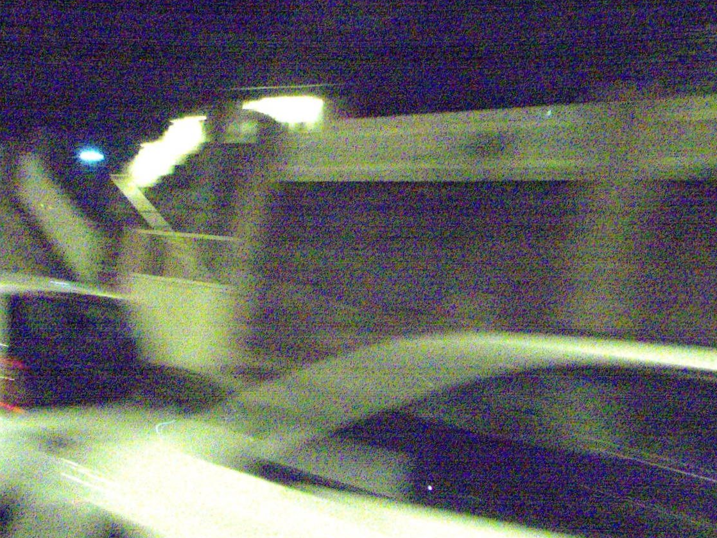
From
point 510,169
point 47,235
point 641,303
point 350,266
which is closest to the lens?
point 641,303

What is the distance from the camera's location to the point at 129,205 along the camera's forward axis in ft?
35.4

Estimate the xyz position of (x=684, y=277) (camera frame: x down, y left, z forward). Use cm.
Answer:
(7, -249, 498)

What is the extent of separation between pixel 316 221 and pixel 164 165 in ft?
16.6

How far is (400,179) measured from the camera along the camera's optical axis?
6478 millimetres

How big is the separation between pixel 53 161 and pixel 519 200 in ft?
30.5

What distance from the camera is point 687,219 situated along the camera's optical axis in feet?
16.5

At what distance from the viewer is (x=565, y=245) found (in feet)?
17.8

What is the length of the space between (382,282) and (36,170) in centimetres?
607

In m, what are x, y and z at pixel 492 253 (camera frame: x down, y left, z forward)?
(-0.12, -1.18, 5.74)

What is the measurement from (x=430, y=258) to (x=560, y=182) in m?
1.38

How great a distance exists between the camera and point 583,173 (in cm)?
558

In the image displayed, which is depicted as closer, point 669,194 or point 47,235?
point 669,194

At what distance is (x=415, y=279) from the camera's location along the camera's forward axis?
6.04 m

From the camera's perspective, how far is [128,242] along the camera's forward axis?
807 centimetres

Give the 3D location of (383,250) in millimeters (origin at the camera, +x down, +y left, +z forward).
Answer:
(-164, -238, 6256)

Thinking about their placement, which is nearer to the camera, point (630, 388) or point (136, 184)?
point (630, 388)

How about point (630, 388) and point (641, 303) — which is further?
point (641, 303)

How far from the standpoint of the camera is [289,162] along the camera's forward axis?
7113mm

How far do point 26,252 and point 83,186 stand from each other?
13.2 feet

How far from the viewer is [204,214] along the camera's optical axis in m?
10.0

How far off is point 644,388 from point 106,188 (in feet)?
43.2

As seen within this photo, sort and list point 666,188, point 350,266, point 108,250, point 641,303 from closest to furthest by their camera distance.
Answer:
1. point 641,303
2. point 666,188
3. point 350,266
4. point 108,250
